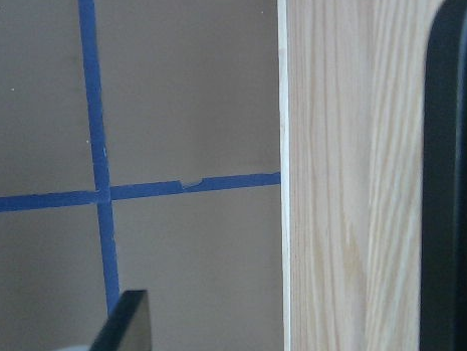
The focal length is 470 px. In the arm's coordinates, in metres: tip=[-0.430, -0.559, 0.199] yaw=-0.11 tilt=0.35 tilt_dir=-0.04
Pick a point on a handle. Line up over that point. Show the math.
Handle: pixel (447, 211)
Going straight down, the gripper lands at: (183, 196)
Offset right in the image ≈ 0.024 m
Offset up in the image ≈ 0.040 m (as if seen from straight overhead; perspective puts the point's pixel below the landing spot)
Image right, in the arm's axes = (cos(yaw), sin(yaw)) = (cos(-0.11), sin(-0.11)) = (0.994, -0.110)
Image up, in the arm's axes = (-sin(yaw), cos(yaw)) = (0.110, 0.994)
Move = offset right × image right + offset up × image up = 0.024 × (0.994, -0.110) + 0.040 × (0.110, 0.994) = (0.028, 0.037) m
New position = tip + move = (-0.430, -0.559) + (0.028, 0.037) = (-0.402, -0.522) m
Distance to move = √(0.028² + 0.037²) = 0.046 m
Already lined up (within 0.02 m)? 0.046 ≥ 0.02, so no
